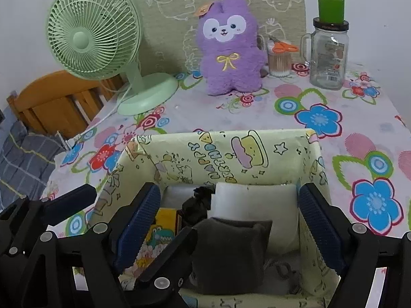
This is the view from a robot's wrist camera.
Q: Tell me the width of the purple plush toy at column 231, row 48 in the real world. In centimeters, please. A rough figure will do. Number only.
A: 12
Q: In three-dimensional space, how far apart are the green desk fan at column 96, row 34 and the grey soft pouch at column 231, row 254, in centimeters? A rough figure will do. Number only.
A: 38
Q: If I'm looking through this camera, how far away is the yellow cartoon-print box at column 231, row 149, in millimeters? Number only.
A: 204
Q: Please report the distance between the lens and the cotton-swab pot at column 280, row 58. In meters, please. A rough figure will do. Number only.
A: 0.43
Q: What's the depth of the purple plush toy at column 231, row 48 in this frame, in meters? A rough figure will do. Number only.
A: 0.39
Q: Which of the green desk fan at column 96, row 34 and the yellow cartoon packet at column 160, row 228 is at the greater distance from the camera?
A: green desk fan
